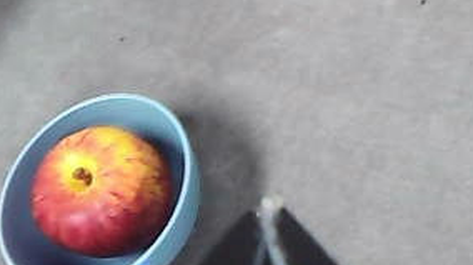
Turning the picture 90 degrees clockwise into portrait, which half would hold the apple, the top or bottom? top
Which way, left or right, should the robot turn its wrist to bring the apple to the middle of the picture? left
